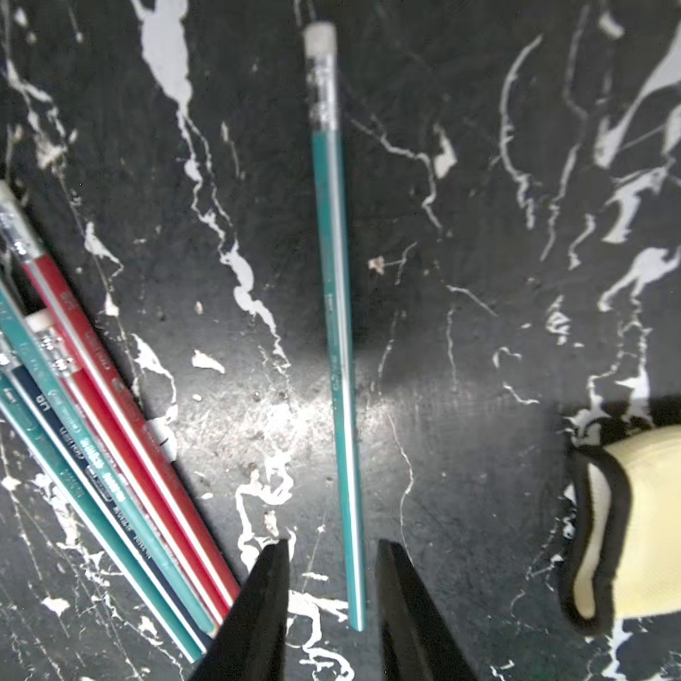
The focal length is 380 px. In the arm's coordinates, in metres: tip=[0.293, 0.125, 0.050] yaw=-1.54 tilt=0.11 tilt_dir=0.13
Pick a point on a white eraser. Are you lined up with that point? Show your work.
White eraser: pixel (318, 34)
Spot straight below the gripper: (338, 468)
Gap right in the picture ~ -0.006 m
Gap up in the picture ~ 0.113 m
Picture right, in the arm's axes = (cos(yaw), sin(yaw)) = (cos(-1.54), sin(-1.54)) = (0.031, -1.000)
Picture up, in the arm's axes = (-sin(yaw), cos(yaw)) = (1.000, 0.031)
Move = gap right * picture right + gap up * picture up = -0.006 * (0.031, -1.000) + 0.113 * (1.000, 0.031) = (0.113, 0.010) m
Target = tip + move = (0.293, 0.125) + (0.113, 0.010) = (0.406, 0.135) m
Length of the move = sqrt(0.113**2 + 0.010**2) = 0.113 m
Lined up (within 0.02 m)? 0.113 >= 0.02, so no
